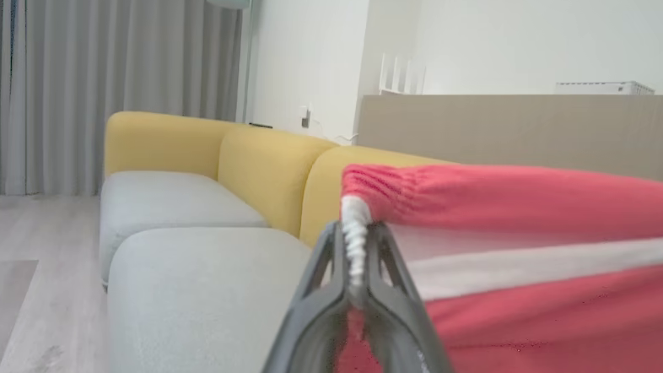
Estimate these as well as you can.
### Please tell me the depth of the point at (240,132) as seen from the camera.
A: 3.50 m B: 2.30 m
B: 2.30 m

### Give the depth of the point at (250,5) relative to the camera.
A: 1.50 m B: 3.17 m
B: 3.17 m

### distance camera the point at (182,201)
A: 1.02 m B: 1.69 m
B: 1.69 m

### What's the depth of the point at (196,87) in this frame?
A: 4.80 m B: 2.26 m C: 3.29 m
C: 3.29 m

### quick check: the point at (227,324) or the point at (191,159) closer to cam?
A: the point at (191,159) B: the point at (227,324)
B: the point at (227,324)

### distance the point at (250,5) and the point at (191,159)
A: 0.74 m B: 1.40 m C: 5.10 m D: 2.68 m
B: 1.40 m

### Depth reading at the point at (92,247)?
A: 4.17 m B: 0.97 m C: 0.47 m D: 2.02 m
D: 2.02 m

